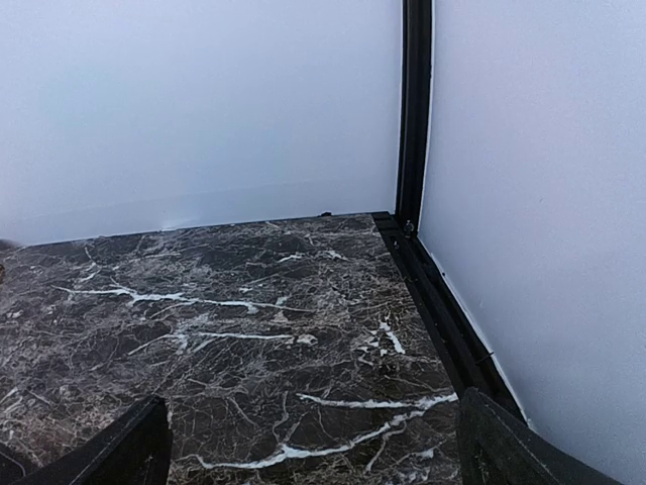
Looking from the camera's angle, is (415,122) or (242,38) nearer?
(242,38)

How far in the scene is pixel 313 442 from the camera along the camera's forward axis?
20.3 cm

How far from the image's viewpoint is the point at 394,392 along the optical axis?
234 millimetres

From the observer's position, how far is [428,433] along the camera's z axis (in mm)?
201

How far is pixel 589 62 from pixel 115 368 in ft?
1.388

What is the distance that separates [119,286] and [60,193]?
9.34 inches

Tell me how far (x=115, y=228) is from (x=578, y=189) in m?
0.573

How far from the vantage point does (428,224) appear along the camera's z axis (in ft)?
1.542

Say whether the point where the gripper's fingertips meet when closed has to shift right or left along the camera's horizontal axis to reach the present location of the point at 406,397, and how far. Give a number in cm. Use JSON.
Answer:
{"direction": "right", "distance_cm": 6.7}

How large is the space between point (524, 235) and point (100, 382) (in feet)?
1.240

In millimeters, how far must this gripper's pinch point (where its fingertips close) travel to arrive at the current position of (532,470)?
62

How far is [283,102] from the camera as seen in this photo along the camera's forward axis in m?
0.422

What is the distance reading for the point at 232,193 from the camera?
479 mm

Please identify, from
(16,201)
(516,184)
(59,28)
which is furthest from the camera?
(16,201)

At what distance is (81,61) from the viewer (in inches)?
13.89

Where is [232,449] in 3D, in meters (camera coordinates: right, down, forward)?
(-0.054, 0.136, 0.198)

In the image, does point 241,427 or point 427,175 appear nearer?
point 241,427

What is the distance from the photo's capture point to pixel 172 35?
0.360 m

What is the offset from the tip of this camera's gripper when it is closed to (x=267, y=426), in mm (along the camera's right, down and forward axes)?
(-32, 73, 119)

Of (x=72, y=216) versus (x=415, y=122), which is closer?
(x=415, y=122)

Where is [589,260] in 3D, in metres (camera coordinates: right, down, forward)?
(0.182, 0.011, 0.178)

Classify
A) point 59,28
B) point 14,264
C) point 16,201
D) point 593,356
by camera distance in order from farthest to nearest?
point 16,201
point 14,264
point 59,28
point 593,356

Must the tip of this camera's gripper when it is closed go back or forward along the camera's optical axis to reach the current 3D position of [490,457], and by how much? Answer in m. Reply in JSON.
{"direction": "back", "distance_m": 0.018}

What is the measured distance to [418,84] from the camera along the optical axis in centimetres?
40.2

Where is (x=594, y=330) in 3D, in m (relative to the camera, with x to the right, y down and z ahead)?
(0.185, 0.058, 0.172)

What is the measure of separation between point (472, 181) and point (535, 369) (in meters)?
0.199

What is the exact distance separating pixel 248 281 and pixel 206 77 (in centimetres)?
26.4
